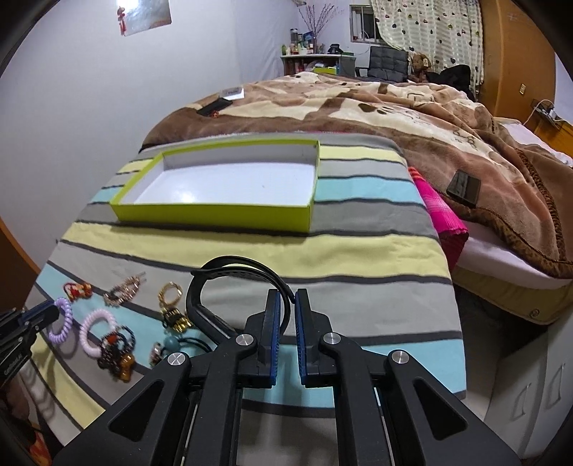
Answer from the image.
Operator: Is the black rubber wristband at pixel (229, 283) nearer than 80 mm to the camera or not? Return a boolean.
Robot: false
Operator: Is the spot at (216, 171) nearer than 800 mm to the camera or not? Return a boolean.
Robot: true
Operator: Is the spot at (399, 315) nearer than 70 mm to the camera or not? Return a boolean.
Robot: false
